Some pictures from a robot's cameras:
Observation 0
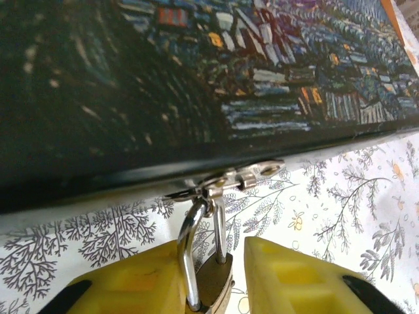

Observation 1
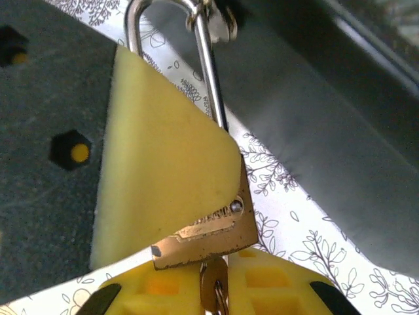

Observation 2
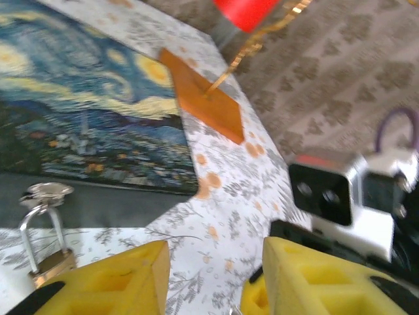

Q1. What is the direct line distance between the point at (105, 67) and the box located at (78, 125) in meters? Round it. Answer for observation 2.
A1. About 0.08 m

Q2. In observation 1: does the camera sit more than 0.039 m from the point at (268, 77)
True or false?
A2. True

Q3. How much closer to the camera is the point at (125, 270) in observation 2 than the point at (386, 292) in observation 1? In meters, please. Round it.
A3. 0.04 m

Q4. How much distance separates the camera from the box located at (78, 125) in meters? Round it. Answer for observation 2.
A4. About 0.18 m

